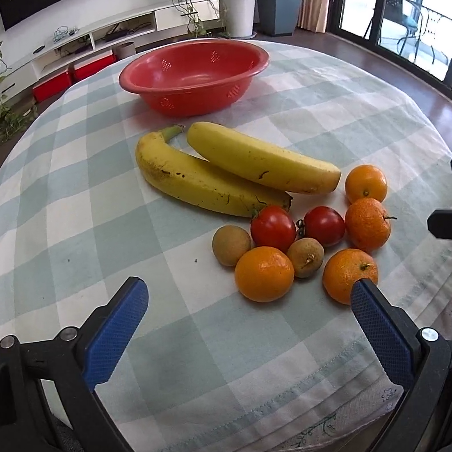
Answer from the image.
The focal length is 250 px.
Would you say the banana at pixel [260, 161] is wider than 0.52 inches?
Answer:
yes
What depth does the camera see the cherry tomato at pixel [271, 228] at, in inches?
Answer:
roughly 6.7 inches
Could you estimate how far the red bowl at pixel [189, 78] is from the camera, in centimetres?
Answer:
roughly 35.7 centimetres
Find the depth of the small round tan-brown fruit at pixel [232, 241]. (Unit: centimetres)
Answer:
roughly 16.9 centimetres
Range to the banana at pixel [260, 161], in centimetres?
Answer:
roughly 16.9 centimetres
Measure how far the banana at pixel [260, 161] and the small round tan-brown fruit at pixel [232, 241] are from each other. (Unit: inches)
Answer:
roughly 2.2 inches
